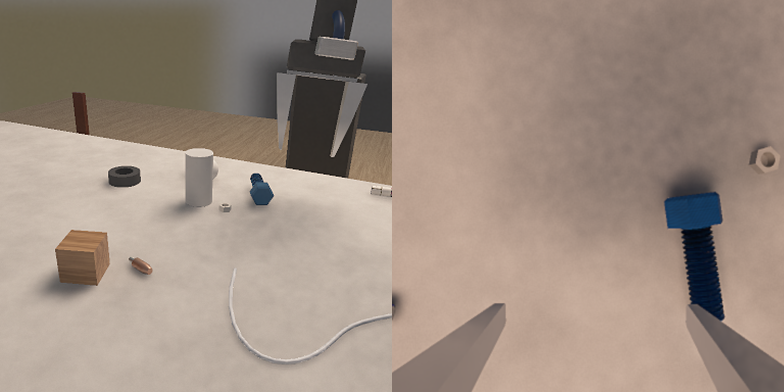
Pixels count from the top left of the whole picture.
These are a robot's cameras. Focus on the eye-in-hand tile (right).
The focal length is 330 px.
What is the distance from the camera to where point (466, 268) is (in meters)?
0.210

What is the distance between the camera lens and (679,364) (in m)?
0.217

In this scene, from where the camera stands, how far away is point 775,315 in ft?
0.730

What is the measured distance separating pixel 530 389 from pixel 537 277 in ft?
0.225

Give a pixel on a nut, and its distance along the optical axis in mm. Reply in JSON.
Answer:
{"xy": [770, 157], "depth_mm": 222}

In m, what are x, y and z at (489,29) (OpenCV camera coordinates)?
(-0.063, -0.107, 0.216)

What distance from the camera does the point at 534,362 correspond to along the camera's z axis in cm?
21.1

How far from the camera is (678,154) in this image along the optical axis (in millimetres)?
222

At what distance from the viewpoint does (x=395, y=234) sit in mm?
208

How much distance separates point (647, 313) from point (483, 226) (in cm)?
11.9

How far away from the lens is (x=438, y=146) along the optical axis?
0.212 m

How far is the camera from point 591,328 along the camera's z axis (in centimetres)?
21.4

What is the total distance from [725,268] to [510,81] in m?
0.187

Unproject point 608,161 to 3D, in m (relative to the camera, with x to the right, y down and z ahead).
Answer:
(0.013, -0.022, 0.219)

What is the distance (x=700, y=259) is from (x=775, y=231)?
0.225ft

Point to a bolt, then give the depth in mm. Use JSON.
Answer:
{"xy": [698, 246], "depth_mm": 197}
